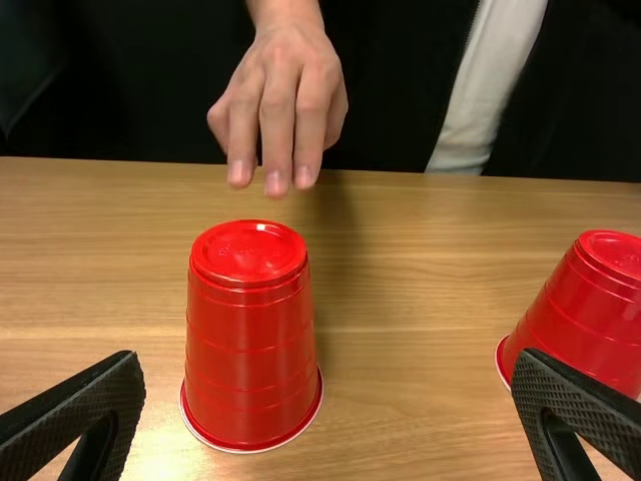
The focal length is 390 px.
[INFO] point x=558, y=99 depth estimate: 65 centimeters
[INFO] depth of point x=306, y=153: 23 centimeters
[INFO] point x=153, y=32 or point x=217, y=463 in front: point x=217, y=463
